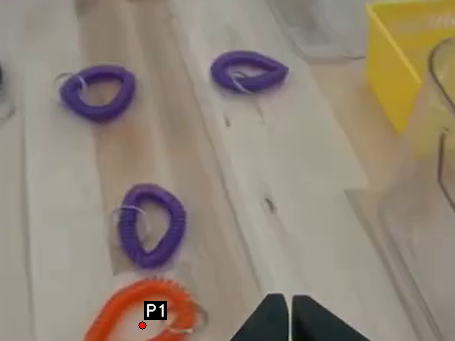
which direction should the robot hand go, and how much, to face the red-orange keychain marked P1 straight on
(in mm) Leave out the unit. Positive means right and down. [-65, 71]
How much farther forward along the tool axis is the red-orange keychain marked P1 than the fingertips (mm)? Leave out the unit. 106
